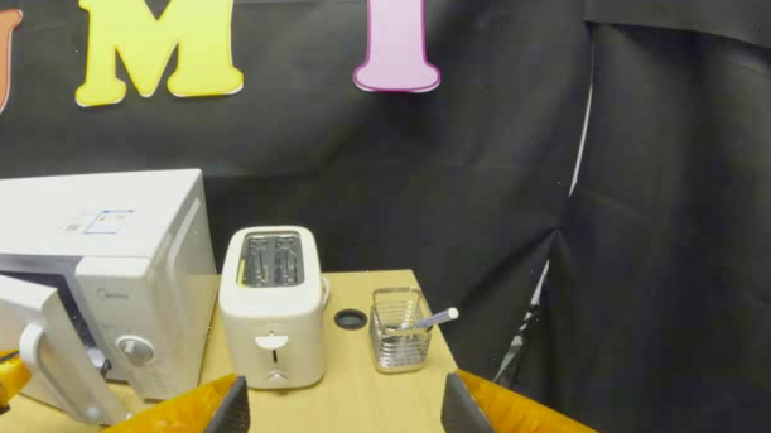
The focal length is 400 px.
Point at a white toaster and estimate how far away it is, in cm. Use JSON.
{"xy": [274, 304], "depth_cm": 47.2}
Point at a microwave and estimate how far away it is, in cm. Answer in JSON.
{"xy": [88, 235], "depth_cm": 41.6}
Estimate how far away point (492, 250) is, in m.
0.93
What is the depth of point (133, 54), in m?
0.69
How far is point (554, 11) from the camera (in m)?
0.66
